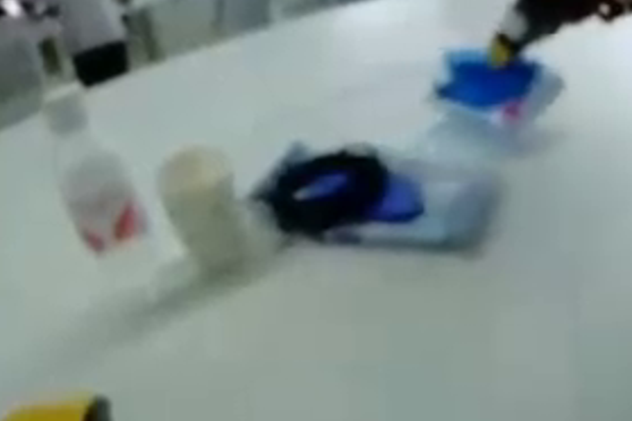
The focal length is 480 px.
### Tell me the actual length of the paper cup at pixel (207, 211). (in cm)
Around 10.1 centimetres.

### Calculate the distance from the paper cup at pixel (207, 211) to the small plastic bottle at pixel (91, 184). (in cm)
Around 9.0 centimetres.

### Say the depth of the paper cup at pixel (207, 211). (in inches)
Around 13.5 inches.

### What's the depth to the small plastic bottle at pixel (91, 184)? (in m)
Around 0.288 metres.

